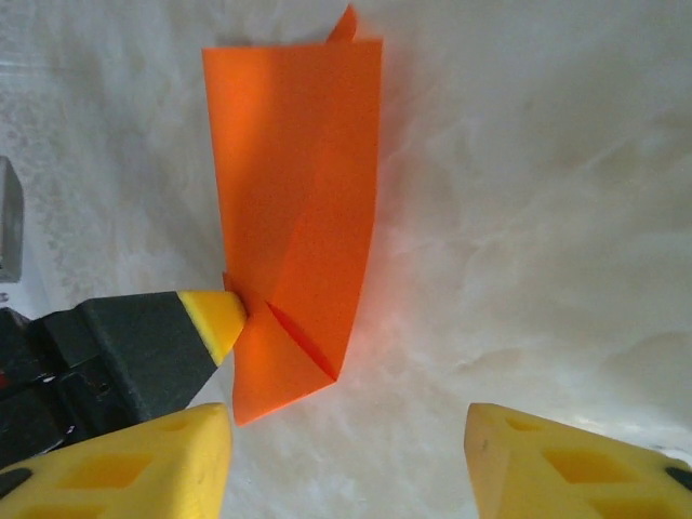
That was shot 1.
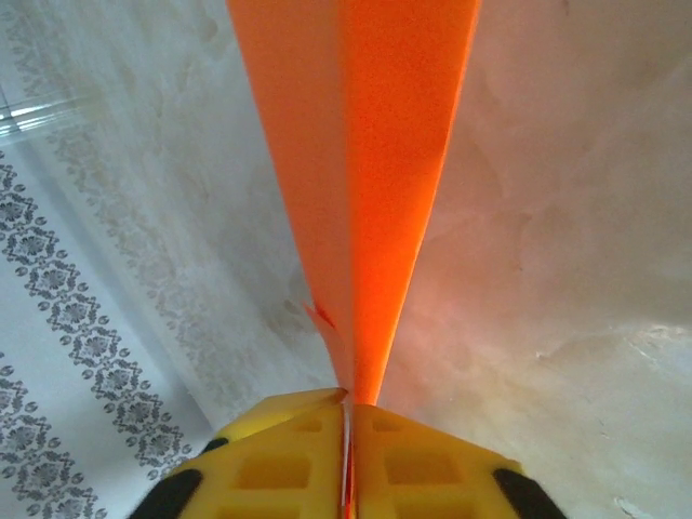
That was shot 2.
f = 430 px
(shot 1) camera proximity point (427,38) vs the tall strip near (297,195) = point (427,38)
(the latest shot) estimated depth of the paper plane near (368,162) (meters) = 0.10
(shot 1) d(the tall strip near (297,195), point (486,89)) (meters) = 0.08
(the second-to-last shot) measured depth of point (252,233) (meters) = 0.18
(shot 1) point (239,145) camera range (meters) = 0.17
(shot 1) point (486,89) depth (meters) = 0.10
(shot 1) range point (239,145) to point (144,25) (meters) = 0.10
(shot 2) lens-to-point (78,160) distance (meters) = 0.42
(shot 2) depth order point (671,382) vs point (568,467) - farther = point (568,467)
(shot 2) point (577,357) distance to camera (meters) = 0.10
